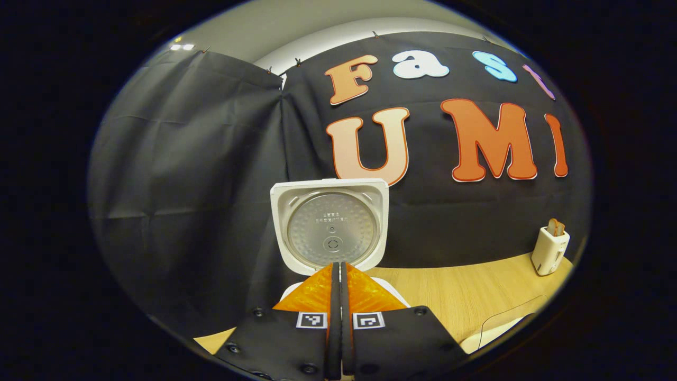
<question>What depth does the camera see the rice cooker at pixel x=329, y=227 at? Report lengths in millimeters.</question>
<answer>331 millimeters</answer>
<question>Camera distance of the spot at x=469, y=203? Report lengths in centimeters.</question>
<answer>43.6 centimeters</answer>
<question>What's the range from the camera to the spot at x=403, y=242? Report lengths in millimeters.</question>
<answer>571 millimeters</answer>
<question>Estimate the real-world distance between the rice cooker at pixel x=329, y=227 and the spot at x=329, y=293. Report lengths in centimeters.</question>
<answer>23.4 centimeters</answer>
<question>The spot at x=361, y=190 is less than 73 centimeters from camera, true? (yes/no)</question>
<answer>yes</answer>
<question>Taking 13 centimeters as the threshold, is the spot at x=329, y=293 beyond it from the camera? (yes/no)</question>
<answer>no</answer>
